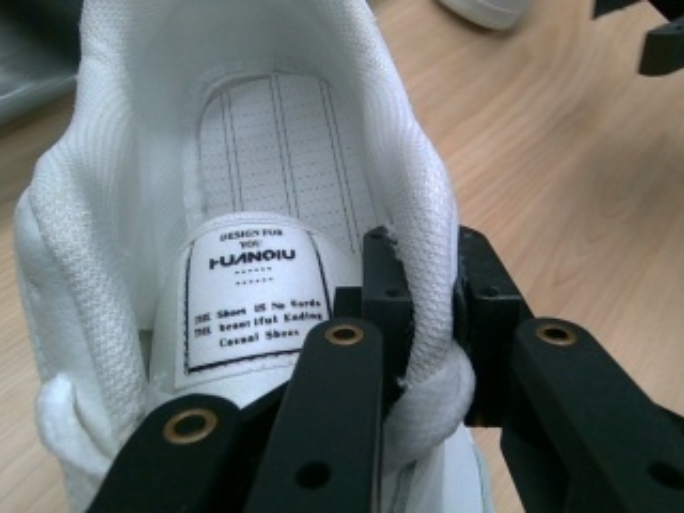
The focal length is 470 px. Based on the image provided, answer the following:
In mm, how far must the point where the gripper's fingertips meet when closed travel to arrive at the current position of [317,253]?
28

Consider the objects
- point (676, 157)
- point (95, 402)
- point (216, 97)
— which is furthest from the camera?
point (676, 157)

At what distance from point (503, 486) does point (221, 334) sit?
0.182m

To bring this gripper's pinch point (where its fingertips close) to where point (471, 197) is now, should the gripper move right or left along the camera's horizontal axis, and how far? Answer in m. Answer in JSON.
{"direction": "right", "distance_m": 0.061}

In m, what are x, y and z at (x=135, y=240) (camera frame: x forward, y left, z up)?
(0.118, 0.050, 0.004)

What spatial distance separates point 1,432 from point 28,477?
0.063 feet

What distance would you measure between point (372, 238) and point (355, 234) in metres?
0.040

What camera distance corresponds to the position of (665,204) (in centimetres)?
33.0

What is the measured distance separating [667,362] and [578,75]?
22.7cm

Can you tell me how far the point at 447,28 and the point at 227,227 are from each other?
0.281 meters

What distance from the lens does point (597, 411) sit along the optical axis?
0.055 meters

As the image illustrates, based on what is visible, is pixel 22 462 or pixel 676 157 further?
pixel 676 157

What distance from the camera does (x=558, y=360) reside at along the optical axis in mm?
65

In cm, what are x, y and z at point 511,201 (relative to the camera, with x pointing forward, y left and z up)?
(28.6, -10.7, 3.4)

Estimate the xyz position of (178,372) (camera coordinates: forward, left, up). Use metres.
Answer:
(0.098, 0.033, -0.024)

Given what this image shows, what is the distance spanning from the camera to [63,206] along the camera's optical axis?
0.297 feet

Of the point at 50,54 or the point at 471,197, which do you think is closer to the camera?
the point at 50,54

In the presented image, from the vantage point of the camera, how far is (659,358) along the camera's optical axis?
274 millimetres

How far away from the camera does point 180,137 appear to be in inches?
6.44

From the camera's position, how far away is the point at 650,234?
0.314 meters

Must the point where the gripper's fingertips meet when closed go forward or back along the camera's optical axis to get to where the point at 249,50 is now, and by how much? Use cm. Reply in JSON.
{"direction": "forward", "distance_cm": 5.5}

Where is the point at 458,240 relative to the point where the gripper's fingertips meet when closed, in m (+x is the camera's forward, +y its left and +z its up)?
(-0.012, -0.008, 0.005)

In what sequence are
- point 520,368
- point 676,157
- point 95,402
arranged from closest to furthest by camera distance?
1. point 520,368
2. point 95,402
3. point 676,157

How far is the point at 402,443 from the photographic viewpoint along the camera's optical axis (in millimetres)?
77

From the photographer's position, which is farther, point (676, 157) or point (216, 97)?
point (676, 157)

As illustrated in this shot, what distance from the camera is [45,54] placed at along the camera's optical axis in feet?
0.747

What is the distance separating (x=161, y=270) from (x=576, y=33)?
1.308 feet
